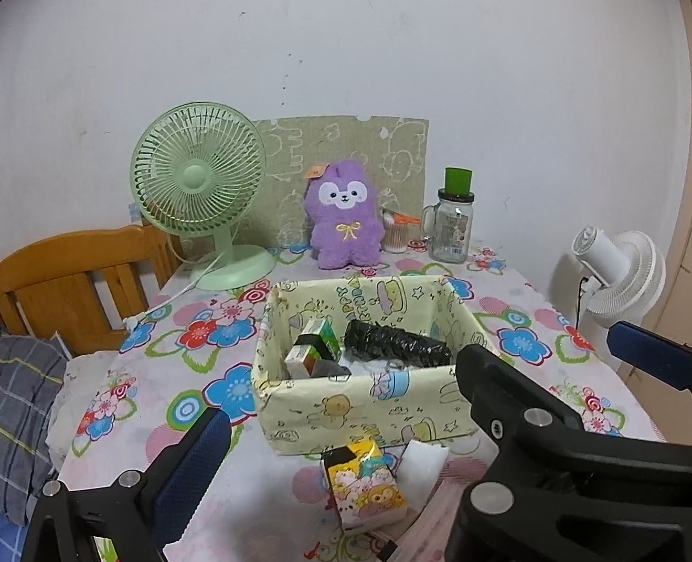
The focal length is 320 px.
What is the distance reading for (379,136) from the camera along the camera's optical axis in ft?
2.06

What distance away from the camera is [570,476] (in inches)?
1.69

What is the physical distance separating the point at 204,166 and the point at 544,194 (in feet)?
2.54

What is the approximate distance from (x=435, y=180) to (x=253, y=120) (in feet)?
1.34

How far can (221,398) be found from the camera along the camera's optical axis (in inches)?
12.63

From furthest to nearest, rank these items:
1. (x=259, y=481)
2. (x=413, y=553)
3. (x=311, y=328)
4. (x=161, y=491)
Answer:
(x=311, y=328) → (x=259, y=481) → (x=413, y=553) → (x=161, y=491)

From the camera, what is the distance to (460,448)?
25.6 centimetres

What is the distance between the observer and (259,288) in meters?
0.54

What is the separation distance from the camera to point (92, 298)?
673mm

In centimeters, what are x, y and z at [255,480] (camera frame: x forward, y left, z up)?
(23.4, 8.2, -17.0)

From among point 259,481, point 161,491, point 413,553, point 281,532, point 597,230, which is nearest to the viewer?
point 161,491

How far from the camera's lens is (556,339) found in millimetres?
393

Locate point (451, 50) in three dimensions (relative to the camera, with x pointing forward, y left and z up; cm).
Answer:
(54.1, -21.4, 50.7)

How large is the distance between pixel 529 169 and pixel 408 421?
0.71 m

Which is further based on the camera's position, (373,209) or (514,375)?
(373,209)

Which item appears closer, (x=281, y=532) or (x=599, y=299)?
(x=281, y=532)

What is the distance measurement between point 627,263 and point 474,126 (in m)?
0.51

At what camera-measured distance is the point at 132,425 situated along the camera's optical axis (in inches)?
10.88

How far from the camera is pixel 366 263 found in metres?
0.60

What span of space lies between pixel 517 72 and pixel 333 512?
86.8 cm

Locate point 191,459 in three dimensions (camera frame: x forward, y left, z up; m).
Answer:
(0.076, 0.046, -0.050)

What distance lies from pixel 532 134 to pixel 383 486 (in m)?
0.80
